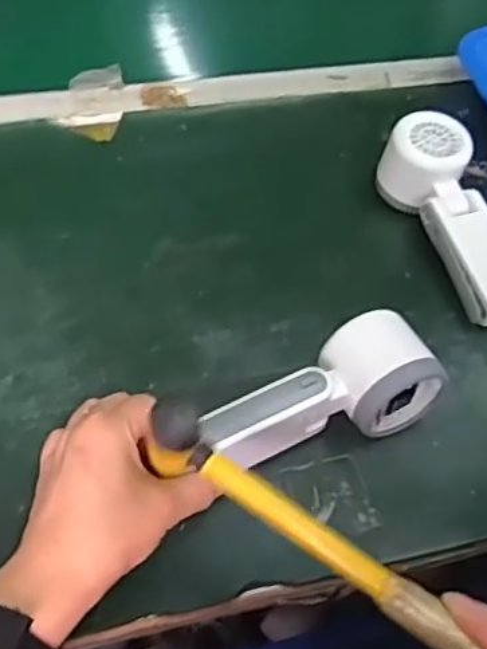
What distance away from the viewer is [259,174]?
1.933 feet

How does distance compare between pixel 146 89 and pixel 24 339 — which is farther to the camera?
pixel 146 89

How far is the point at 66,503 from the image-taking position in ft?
1.127

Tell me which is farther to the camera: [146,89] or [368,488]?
[146,89]

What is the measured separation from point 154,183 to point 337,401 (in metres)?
0.242

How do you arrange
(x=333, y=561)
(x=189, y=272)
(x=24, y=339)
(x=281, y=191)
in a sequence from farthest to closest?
(x=281, y=191)
(x=189, y=272)
(x=24, y=339)
(x=333, y=561)

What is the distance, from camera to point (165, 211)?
0.558m

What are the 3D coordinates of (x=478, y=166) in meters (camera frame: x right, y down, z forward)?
(0.189, -0.127, 0.622)

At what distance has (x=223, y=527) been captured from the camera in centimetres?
40.4

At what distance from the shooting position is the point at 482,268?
512 millimetres

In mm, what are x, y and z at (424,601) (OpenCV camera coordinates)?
(79, 120, 331)

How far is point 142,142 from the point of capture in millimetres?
605

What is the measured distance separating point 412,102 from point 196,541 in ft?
1.464

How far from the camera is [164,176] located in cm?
58.3

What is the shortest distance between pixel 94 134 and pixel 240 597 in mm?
388

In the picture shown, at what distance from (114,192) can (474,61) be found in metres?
0.325

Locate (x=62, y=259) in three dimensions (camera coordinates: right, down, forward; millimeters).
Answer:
(-125, -45, 521)

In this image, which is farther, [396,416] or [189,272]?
[189,272]

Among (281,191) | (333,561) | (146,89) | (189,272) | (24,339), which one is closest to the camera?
(333,561)

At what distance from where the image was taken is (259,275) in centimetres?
53.5

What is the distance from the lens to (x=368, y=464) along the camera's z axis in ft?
1.454

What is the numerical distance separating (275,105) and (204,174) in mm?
102

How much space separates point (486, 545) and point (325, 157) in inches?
12.51
